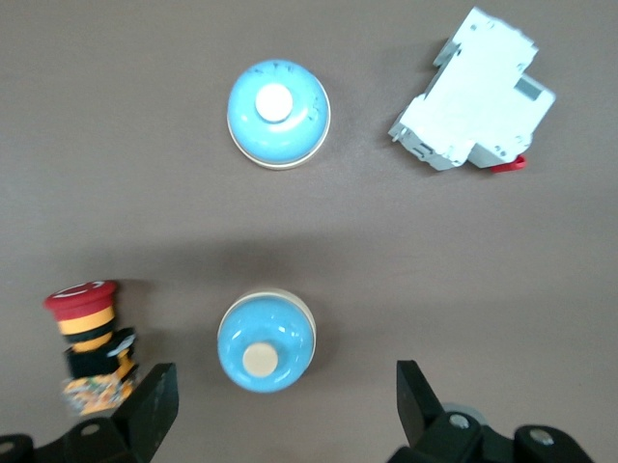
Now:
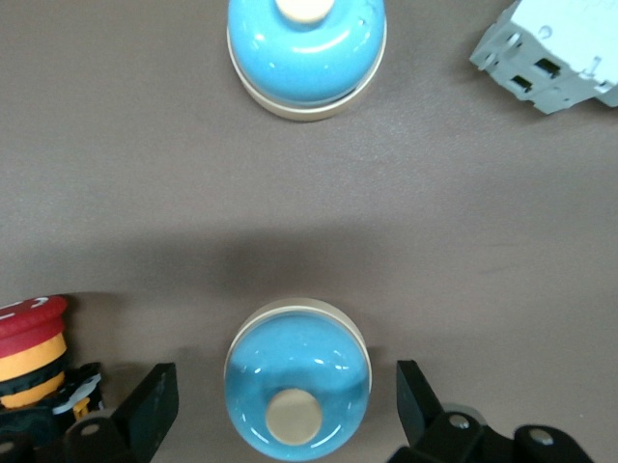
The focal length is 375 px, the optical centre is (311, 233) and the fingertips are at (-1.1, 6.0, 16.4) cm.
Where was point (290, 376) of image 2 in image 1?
[260, 336]
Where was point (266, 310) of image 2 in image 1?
[248, 294]
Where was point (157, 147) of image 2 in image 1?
[177, 183]
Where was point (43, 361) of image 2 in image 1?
[101, 322]
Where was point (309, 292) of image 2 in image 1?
[277, 283]
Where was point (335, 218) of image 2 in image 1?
[296, 235]
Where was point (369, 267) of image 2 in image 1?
[318, 268]
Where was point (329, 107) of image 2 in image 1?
[292, 164]
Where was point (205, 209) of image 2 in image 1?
[208, 226]
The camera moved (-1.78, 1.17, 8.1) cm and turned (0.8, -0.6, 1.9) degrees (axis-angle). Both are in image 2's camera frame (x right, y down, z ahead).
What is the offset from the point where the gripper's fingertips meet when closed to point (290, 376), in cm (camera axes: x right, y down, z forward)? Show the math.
In image 1: (260, 336)
Lens distortion: small
Corrected for the turn = (260, 336) rotated by (-0.8, 0.6, -1.9) degrees = (267, 343)
Disparity in y = 343 - 376 = -33 px
Pixels from centre = 343 - 233 = 110 px
Depth = (focal length * move down - pixels from centre * move ahead) / disparity = (375 * 1.17 - 110 * 8.1) / (-33) = (438.75 - 891) / (-33) = -452.25 / (-33) = 13.7 cm
Right of the camera = (x - centre x) * depth / focal length = (290 - 311) * 13.7 / 375 = -0.8 cm
Down from the camera = (y - centre y) * depth / focal length = (376 - 233) * 13.7 / 375 = 5.2 cm
Offset = (right, down, depth) - fingertips = (-0.8, 5.2, 13.7) - (-1.1, 6.0, 16.4) = (0.3, -0.8, -2.7) cm
Is that point where the fingertips would close? maybe
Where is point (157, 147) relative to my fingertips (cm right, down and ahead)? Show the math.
In image 1: (177, 183)
Lens distortion: small
Corrected for the turn = (177, 183) rotated by (-0.8, 0.6, -1.9) degrees = (180, 193)
Disparity in y = 193 - 147 = 46 px
Pixels from centre = 193 - 233 = -40 px
Depth = (focal length * move down - pixels from centre * move ahead) / disparity = (375 * 1.17 - (-40) * 8.1) / 46 = (438.75 - (-324)) / 46 = 762.75 / 46 = 16.6 cm
Right of the camera = (x - centre x) * depth / focal length = (157 - 311) * 16.6 / 375 = -6.8 cm
Down from the camera = (y - centre y) * depth / focal length = (147 - 233) * 16.6 / 375 = -3.8 cm
Offset = (right, down, depth) - fingertips = (-6.8, -3.8, 16.6) - (-1.1, 6.0, 16.4) = (-5.7, -9.8, 0.2) cm
Is that point where the fingertips would close? no
